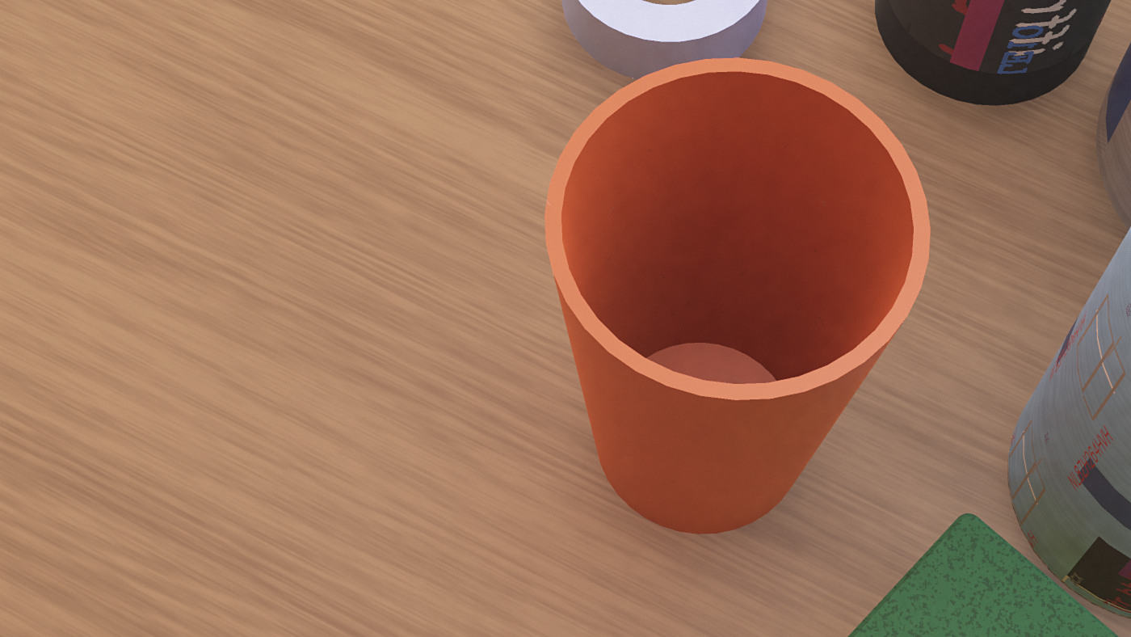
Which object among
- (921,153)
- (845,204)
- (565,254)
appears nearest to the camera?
(565,254)

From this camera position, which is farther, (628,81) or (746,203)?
(628,81)

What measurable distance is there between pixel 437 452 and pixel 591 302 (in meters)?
0.07

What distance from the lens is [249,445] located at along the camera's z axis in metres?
0.44

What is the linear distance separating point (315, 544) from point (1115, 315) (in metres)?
0.18

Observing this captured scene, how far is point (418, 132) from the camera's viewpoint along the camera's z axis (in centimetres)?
47.1

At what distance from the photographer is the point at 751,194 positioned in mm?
387

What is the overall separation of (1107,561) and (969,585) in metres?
0.03

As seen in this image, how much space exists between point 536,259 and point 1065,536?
14.1 centimetres

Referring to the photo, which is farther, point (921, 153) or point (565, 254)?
point (921, 153)

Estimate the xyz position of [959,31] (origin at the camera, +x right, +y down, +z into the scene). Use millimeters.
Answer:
(95, -69, 450)

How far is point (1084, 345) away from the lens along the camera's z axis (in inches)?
14.35

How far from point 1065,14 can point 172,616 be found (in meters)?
0.25

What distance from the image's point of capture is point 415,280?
0.45 metres

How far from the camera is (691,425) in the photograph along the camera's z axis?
345 mm

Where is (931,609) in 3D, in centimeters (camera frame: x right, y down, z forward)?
(7.4, 5.9, 38.1)

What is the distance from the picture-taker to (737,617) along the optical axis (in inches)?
16.49

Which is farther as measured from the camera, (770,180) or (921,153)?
(921,153)

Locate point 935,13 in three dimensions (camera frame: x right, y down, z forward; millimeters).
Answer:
(89, -73, 450)

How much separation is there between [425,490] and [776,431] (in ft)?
0.36

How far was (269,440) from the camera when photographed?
1.433ft

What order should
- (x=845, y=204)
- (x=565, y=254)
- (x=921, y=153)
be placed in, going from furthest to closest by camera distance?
(x=921, y=153)
(x=845, y=204)
(x=565, y=254)

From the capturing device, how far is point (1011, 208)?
462 millimetres
